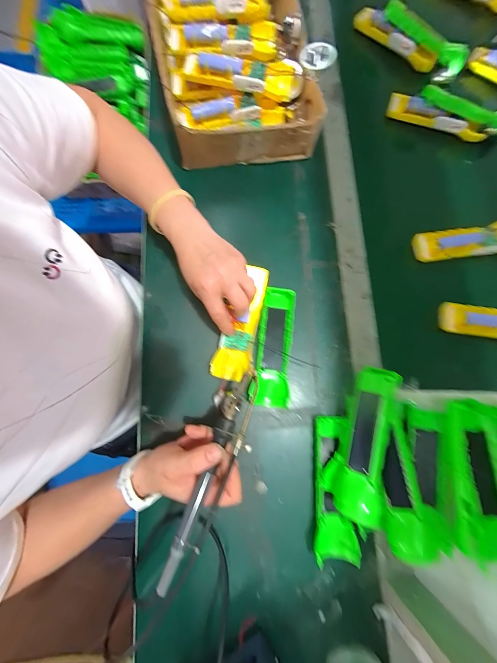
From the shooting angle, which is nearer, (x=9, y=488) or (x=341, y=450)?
(x=9, y=488)

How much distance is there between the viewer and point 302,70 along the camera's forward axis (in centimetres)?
39.4

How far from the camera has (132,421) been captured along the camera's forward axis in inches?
18.01

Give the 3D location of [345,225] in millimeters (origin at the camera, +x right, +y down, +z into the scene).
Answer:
(155, -169, 419)

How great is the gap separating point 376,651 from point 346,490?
0.20 m

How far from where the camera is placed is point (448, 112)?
0.44m

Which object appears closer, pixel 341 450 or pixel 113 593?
pixel 341 450

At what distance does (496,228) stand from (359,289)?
0.24 m

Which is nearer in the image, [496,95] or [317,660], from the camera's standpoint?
[317,660]

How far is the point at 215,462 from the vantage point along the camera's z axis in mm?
252

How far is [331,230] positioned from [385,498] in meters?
0.38

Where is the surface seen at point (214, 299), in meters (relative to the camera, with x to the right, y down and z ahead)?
(-0.039, -0.036, 0.300)

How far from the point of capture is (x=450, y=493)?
0.30 metres

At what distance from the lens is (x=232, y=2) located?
417 mm

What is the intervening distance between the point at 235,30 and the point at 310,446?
25.23 inches

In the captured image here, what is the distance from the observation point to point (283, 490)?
0.34 metres

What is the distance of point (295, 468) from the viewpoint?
0.35 meters

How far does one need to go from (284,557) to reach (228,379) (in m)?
0.23

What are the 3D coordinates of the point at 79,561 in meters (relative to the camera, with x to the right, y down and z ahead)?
(-0.439, 0.596, 0.683)

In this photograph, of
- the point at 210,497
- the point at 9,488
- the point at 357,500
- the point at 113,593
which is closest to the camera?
the point at 9,488

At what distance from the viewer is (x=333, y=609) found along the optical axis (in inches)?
12.54

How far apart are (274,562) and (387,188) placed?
742mm

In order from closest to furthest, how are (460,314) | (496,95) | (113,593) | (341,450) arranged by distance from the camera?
1. (341,450)
2. (460,314)
3. (496,95)
4. (113,593)
